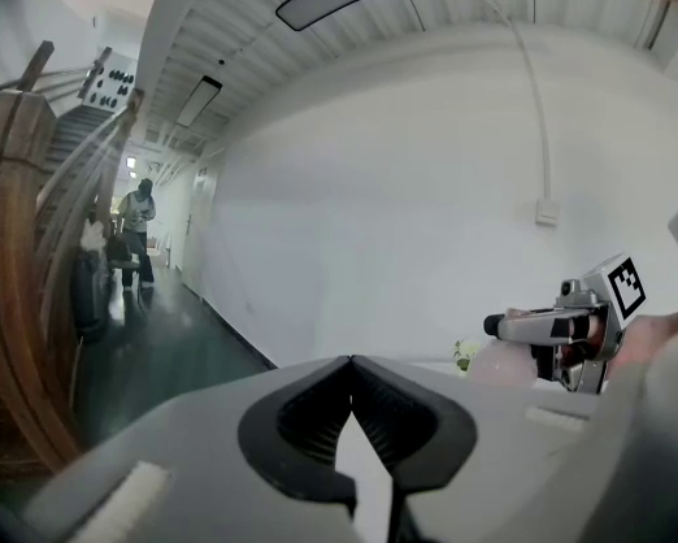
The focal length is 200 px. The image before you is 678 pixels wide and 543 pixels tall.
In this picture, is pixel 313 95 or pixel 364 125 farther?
pixel 313 95

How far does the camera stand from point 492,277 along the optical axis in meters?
0.633

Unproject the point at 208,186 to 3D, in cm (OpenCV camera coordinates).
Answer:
(-187.7, -118.8, 239.2)

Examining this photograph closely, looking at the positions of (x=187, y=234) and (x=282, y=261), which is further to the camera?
(x=187, y=234)

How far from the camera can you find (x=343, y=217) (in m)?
1.047

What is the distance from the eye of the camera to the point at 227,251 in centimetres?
188.7

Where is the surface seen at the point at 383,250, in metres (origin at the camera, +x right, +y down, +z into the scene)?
(0.213, -0.102, 0.912)

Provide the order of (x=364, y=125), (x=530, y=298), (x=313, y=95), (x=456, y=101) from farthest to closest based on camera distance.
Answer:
1. (x=313, y=95)
2. (x=364, y=125)
3. (x=456, y=101)
4. (x=530, y=298)

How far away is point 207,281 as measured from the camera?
2.258 m

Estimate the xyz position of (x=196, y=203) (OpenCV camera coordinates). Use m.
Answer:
(-2.282, -1.059, 2.673)

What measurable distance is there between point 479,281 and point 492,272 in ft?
0.206

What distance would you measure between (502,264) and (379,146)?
2.699 feet

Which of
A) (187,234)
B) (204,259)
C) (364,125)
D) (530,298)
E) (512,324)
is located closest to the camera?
(512,324)

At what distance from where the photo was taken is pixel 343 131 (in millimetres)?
1050

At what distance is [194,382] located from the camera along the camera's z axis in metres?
1.179

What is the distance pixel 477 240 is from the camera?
0.666 metres

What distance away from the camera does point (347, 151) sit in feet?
3.386

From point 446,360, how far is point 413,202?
0.720 m

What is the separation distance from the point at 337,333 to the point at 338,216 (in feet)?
2.156

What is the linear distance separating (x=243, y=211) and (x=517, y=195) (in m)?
1.995

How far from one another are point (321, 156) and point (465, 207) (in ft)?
3.030

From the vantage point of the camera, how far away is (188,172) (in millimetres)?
3296
